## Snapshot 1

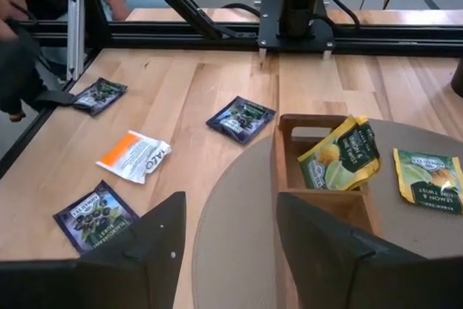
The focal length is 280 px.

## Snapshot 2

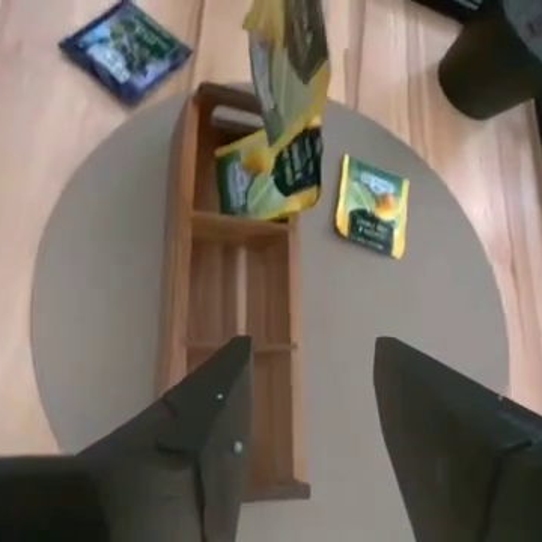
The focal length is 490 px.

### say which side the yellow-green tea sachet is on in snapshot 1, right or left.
Right

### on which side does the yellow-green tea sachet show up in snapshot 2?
Right

